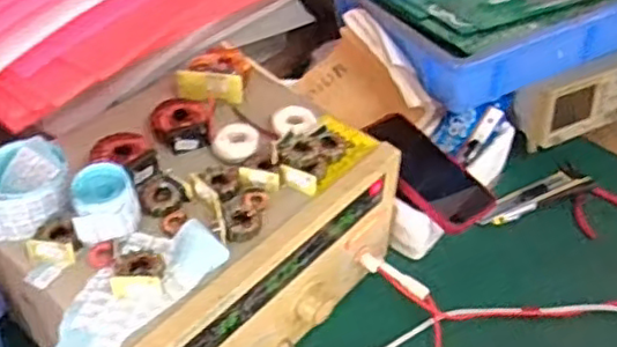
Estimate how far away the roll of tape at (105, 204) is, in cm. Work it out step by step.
Edge pixels: (103, 162), (103, 242)
True span ≈ 6.5 cm
Span in pixels = 242 - 162 = 80 px
Focal length ≈ 720 px
Depth = focal length * true span / span in pixels = 720 * 6.5 / 80 = 58.5 cm
